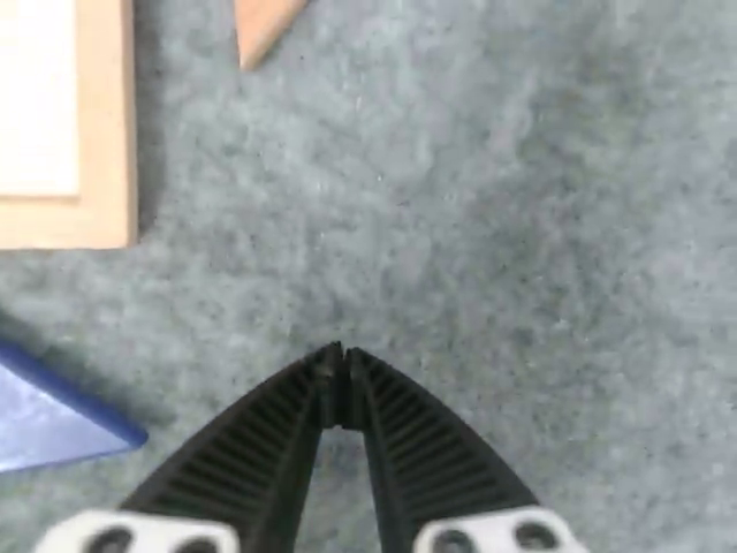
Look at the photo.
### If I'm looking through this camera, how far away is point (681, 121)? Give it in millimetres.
150 millimetres.

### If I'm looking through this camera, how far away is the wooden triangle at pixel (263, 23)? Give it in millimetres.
126 millimetres.

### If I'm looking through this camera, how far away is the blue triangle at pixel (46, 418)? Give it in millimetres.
116 millimetres.

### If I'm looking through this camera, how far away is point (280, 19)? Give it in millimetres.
126 millimetres.

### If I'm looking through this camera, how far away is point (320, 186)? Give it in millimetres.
134 millimetres.

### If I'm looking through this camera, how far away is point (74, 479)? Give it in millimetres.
128 millimetres.

